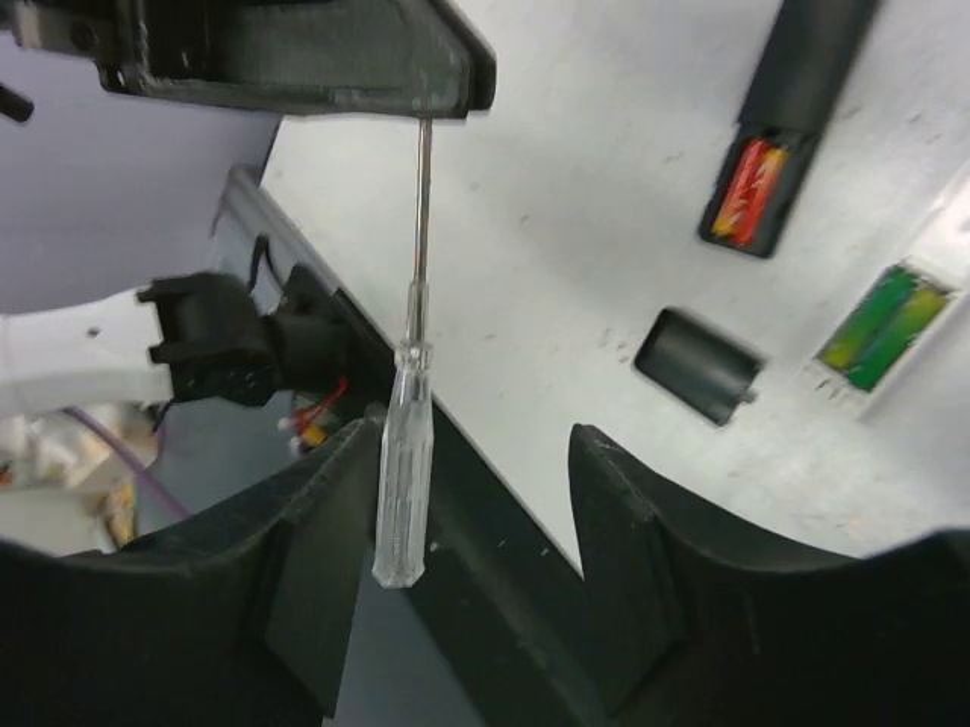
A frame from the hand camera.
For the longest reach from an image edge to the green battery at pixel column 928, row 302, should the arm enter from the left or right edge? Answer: left
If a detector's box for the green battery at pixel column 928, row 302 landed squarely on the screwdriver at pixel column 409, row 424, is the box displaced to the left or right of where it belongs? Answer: left
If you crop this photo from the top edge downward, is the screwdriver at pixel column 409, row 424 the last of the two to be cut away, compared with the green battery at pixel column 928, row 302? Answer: yes
